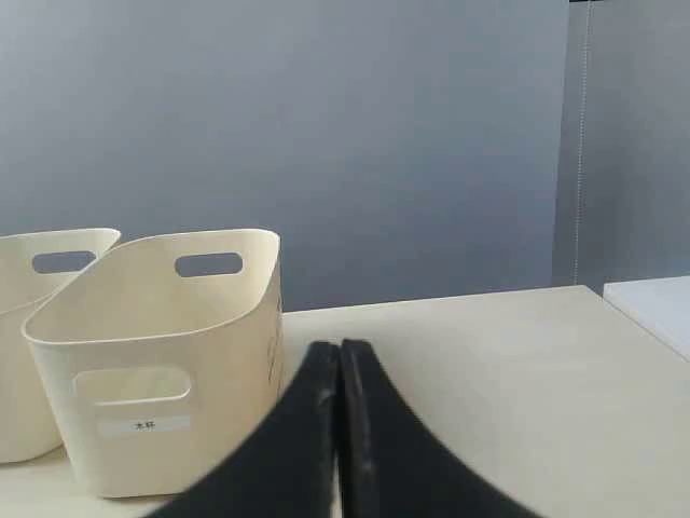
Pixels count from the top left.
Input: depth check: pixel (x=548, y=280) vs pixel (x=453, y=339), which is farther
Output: It would be pixel (x=548, y=280).
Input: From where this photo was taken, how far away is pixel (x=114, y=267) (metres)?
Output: Depth: 0.536 meters.
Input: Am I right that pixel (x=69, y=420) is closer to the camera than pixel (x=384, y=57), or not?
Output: Yes
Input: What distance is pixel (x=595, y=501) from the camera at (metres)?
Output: It's about 0.377 meters away.
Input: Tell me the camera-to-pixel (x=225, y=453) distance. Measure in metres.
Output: 0.403 meters from the camera.
